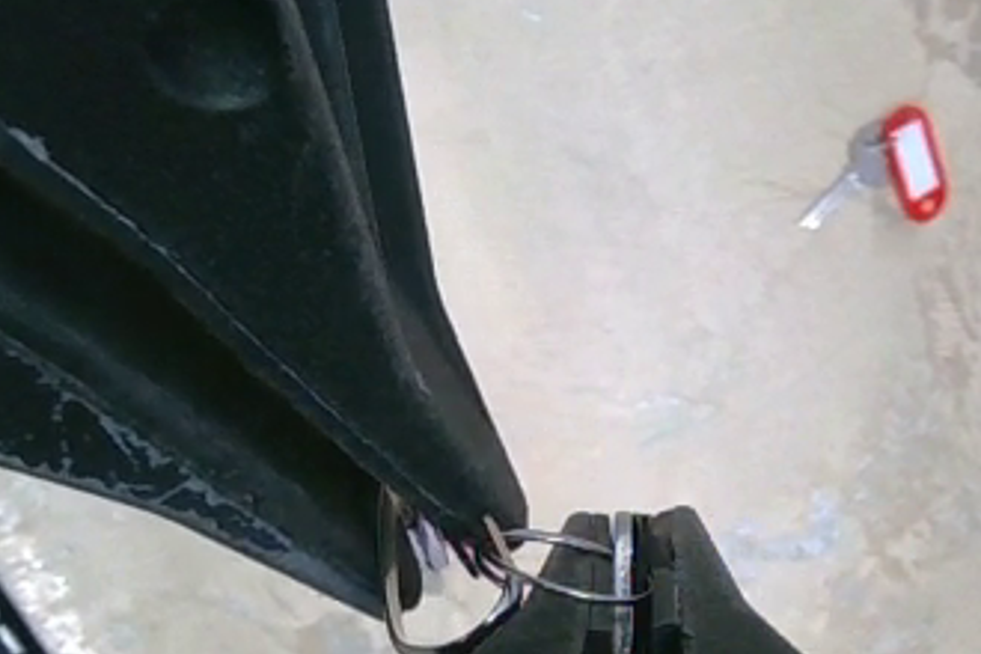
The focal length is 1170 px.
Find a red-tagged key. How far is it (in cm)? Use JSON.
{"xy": [917, 170], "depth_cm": 46.7}
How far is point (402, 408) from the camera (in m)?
0.10
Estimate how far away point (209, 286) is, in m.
0.08
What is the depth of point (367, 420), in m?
0.10
